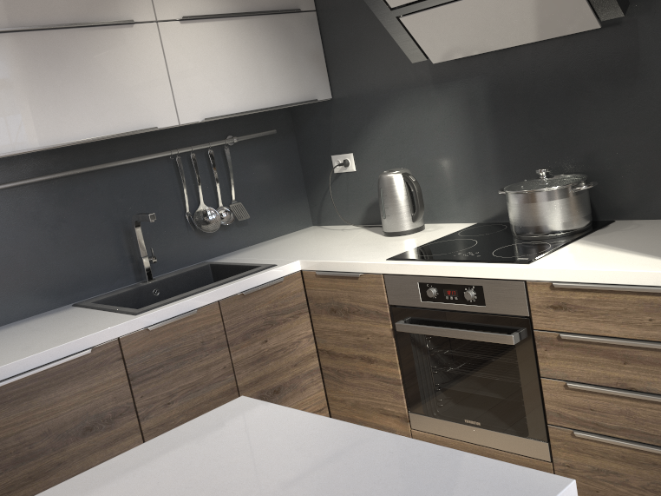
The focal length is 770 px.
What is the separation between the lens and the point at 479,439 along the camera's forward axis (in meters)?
2.59

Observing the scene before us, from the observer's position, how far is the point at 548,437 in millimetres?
2399

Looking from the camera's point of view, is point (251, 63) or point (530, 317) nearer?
point (530, 317)

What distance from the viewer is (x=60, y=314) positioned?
2.91 meters

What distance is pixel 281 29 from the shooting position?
11.0ft

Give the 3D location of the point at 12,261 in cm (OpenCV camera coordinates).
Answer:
(-119, 5, 292)

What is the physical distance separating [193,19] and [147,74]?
33cm

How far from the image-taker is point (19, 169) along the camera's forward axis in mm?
2931

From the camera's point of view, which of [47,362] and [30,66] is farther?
[30,66]

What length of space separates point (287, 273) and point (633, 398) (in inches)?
54.9

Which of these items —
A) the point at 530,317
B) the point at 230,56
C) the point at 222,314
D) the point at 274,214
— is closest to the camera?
the point at 530,317

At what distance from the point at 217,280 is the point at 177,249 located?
0.76 feet

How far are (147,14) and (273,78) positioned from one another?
2.03 feet

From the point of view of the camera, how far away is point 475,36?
108 inches

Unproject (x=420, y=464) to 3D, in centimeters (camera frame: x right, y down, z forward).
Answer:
(14, 34, 120)

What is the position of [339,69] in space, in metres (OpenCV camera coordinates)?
(0.04, -0.81, 3.47)

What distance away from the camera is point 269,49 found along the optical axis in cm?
330

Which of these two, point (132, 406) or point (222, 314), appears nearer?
point (132, 406)

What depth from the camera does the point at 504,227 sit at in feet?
9.51

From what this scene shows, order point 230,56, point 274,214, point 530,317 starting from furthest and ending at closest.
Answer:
point 274,214 → point 230,56 → point 530,317

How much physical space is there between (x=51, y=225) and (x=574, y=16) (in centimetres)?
206

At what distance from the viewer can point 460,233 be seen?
2.95 m

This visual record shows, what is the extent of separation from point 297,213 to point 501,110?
1284 millimetres
